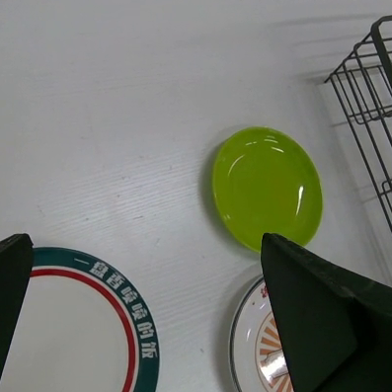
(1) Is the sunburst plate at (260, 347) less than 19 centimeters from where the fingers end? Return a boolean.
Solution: False
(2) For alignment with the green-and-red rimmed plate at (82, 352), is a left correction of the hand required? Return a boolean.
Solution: True
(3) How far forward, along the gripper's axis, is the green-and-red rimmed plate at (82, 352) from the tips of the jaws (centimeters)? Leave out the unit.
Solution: 2.8
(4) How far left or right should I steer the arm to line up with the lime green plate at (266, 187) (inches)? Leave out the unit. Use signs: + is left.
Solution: -5.2
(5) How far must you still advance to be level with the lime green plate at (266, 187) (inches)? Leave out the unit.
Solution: 8.4
